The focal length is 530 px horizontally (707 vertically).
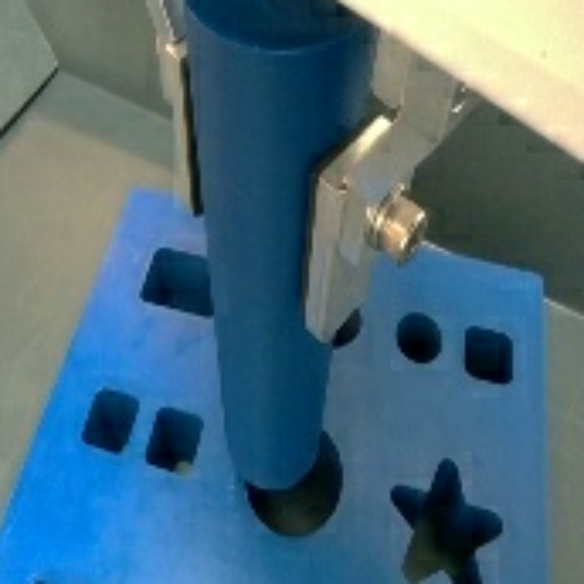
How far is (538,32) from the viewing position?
66mm

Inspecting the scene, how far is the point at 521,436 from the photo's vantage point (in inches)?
9.66

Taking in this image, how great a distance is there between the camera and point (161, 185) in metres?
0.38

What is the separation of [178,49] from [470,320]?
19.6cm

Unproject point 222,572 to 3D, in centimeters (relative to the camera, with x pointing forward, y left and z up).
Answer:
(21.3, 2.9, -8.8)

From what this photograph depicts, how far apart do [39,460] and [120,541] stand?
0.168ft

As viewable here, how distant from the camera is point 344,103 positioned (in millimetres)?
111

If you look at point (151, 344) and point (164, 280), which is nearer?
point (151, 344)

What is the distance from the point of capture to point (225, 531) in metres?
0.22

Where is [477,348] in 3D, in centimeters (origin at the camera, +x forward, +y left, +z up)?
(28.0, -9.5, -2.2)

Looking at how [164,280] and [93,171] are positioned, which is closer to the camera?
[164,280]

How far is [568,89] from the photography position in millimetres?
66

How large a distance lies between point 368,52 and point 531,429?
187 mm

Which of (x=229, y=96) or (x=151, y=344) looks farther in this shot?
(x=151, y=344)

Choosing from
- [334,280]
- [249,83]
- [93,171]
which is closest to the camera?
[249,83]

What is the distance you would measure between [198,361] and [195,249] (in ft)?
0.18

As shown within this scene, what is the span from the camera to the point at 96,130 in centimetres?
40.6

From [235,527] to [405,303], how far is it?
0.12 metres

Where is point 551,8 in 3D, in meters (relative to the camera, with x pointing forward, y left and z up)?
(0.065, -0.029, 0.024)

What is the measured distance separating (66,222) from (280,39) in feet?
1.01

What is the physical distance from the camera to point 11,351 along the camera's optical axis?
1.039ft

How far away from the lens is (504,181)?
1.040 feet

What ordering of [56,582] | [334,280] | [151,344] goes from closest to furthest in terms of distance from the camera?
[334,280]
[56,582]
[151,344]
